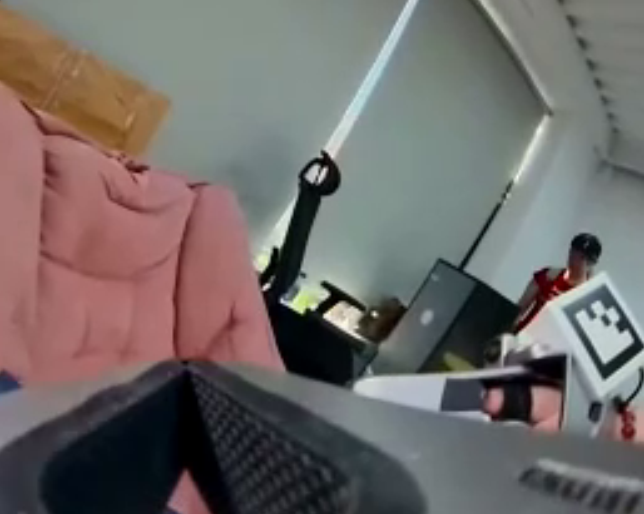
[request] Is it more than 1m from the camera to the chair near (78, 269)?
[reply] No
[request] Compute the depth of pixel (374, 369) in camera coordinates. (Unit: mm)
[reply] 2186mm
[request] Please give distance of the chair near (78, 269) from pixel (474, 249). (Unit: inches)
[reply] 118.2in
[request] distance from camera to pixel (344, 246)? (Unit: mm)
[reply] 2262mm
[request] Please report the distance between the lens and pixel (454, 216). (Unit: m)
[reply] 2.761m
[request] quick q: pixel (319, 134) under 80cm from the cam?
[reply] No
